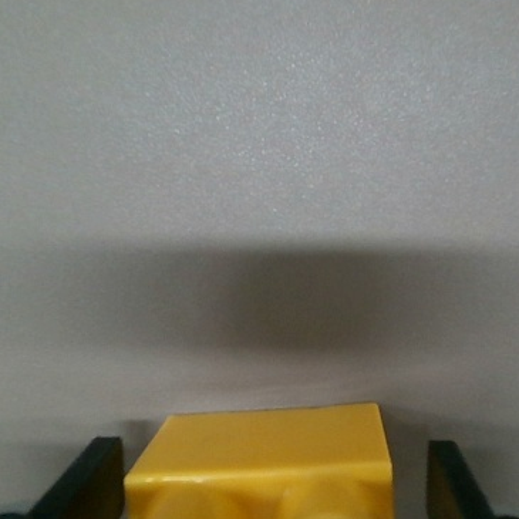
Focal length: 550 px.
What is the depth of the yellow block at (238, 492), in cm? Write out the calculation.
Actual size ≈ 6.4 cm
Edge pixels: (125, 492), (391, 492)
Apparent size = 391 - 125 = 266 px
Depth = focal length · actual size / apparent size = 550 · 6.4 / 266 = 13.2 cm
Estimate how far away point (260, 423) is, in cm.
15.3
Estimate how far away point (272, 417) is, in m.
0.15
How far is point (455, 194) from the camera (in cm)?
15.1
